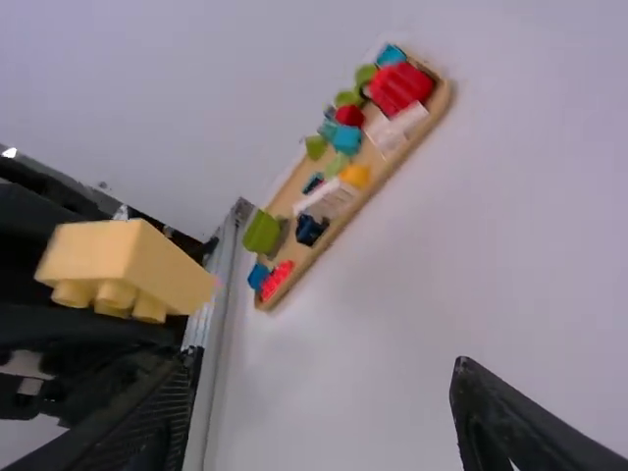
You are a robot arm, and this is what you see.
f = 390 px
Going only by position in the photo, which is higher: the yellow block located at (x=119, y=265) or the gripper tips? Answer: the yellow block located at (x=119, y=265)
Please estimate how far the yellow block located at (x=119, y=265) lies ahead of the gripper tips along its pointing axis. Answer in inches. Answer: 0.9 in
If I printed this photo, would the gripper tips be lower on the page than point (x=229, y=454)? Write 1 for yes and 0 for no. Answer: 0
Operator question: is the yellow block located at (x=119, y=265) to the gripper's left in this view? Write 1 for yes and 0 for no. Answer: 1
